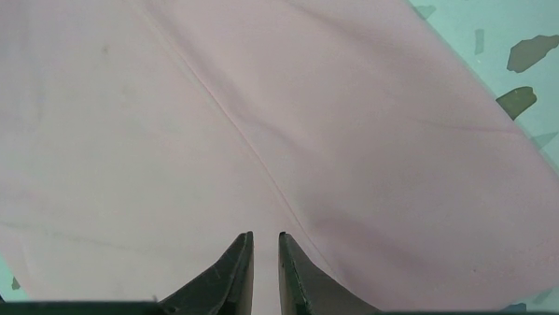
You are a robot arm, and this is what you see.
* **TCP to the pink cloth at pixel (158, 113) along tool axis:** 106 mm
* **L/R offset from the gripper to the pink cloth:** 68 mm left
